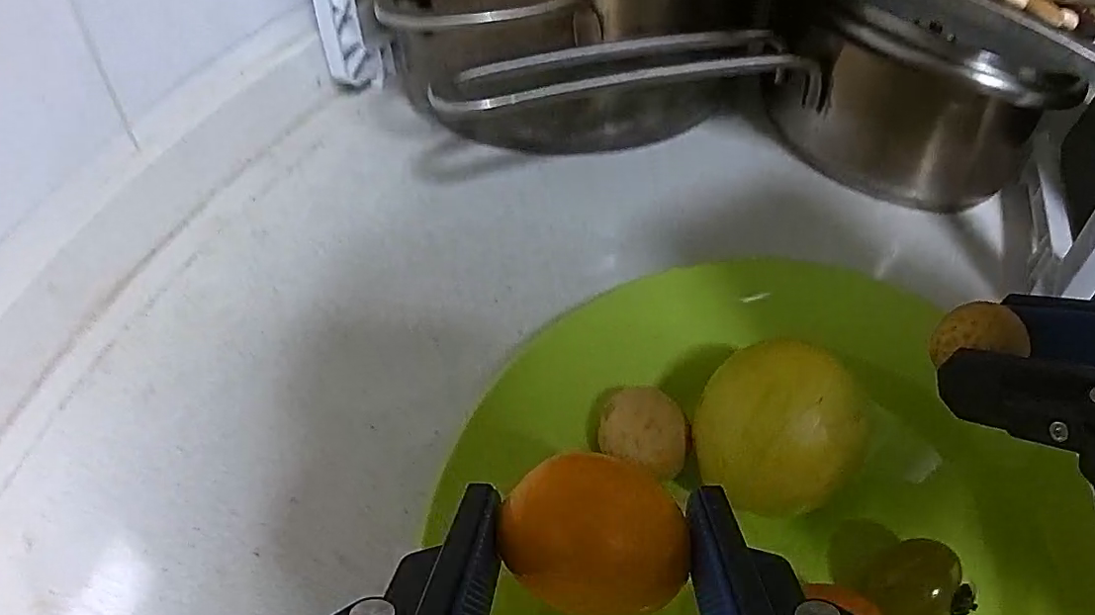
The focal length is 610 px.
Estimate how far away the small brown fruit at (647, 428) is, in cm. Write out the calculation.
Actual size: about 2.9 cm
Endpoints: (595, 405), (687, 446)
Apparent size = sqrt((687 - 595)^2 + (446 - 405)^2) = 101 px
Depth = focal length * actual size / apparent size = 610 * 2.9 / 101 = 17.5 cm
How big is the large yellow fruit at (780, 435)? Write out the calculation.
Actual size: about 4.8 cm
Endpoints: (780, 338), (780, 517)
Apparent size = 517 - 338 = 179 px
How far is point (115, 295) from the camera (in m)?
0.231
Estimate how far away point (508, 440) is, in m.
0.173
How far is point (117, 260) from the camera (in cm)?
22.7
